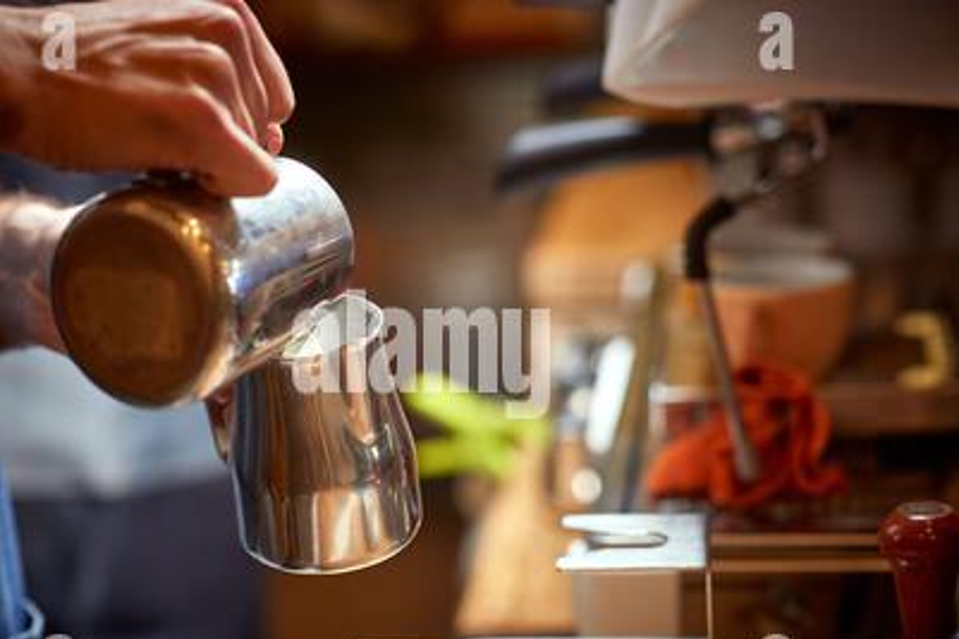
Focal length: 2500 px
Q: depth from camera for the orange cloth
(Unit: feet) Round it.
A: 6 feet
